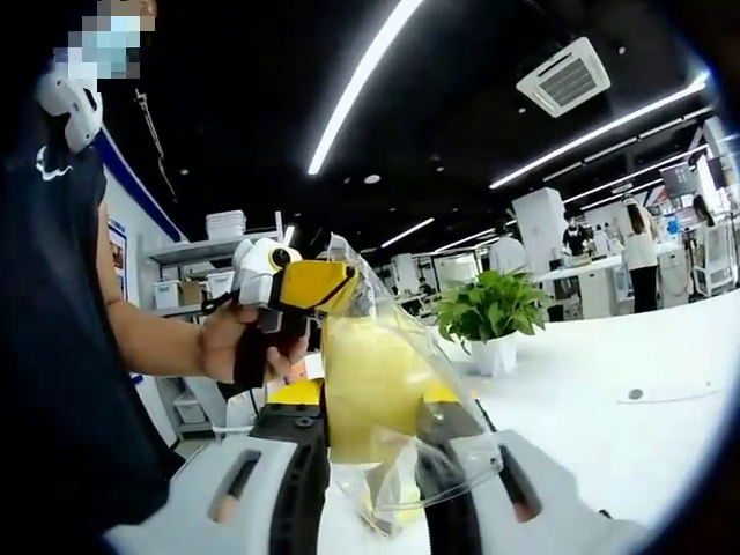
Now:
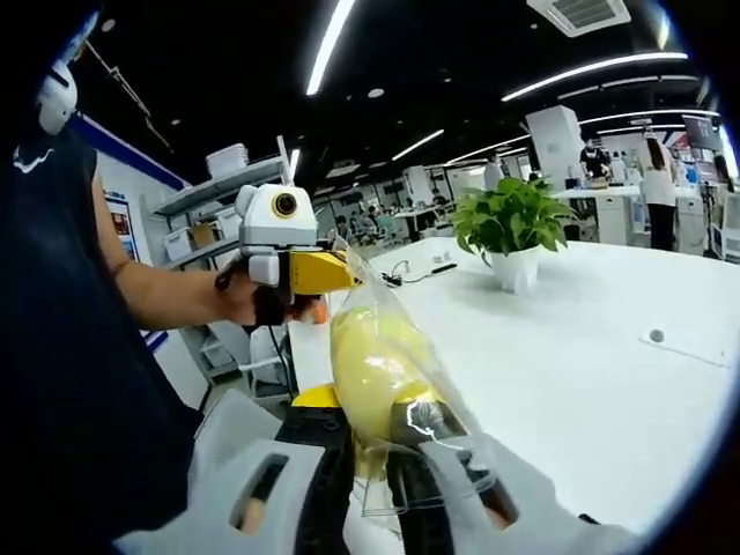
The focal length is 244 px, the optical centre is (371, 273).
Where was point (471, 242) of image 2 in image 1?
[451, 331]
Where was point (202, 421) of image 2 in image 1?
[183, 465]
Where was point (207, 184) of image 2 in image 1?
[203, 244]
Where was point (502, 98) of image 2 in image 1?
[490, 186]
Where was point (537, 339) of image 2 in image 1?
[513, 417]
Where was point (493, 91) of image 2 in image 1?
[482, 180]
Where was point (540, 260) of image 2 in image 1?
[518, 345]
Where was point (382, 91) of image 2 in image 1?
[378, 178]
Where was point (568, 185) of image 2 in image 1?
[552, 267]
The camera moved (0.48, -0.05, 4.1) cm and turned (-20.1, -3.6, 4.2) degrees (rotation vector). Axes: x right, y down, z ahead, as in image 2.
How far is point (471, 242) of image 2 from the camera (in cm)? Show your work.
In image 1: (451, 331)
Lens distortion: small
Corrected for the turn = (451, 331) rotated by (20.1, 3.6, -4.2) degrees = (468, 238)
Shift in y = 238 − 242 = -4 px, too small to triangulate
Depth by eye ≈ 67.1 cm
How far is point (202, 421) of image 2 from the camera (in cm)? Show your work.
In image 1: (183, 465)
Lens distortion: too large to triangulate
Depth by eye ≈ 21.4 cm
